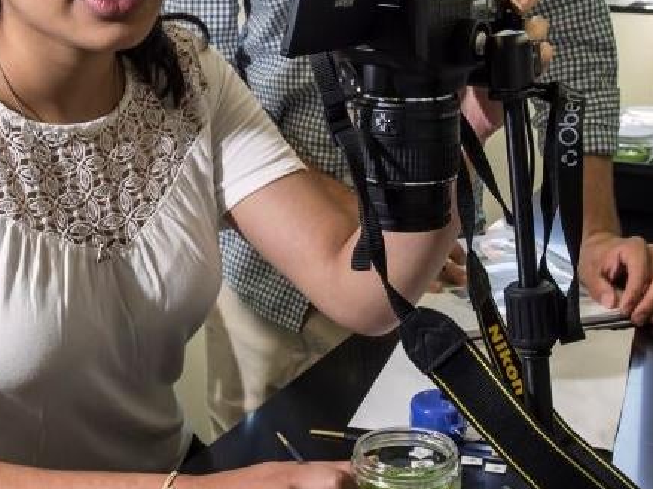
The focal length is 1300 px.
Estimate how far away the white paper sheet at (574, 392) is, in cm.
129.2
